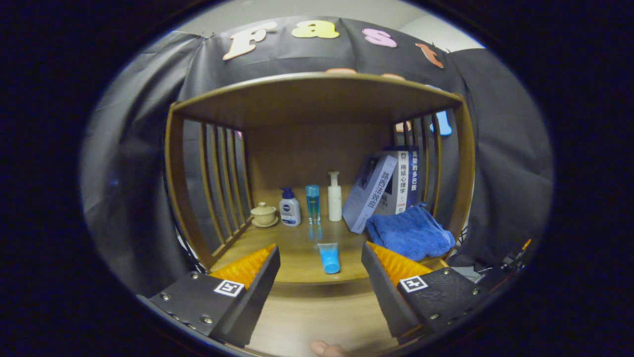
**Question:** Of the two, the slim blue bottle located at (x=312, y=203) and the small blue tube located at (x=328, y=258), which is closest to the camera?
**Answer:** small blue tube

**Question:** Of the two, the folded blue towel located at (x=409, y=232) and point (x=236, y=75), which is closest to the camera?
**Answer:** folded blue towel located at (x=409, y=232)

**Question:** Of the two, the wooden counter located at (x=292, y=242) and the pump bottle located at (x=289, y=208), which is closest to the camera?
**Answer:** wooden counter

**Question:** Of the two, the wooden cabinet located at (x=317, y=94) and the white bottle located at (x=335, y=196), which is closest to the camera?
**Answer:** wooden cabinet

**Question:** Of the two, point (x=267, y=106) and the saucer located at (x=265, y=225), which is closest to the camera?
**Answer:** point (x=267, y=106)

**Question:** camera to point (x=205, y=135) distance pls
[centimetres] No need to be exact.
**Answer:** 29

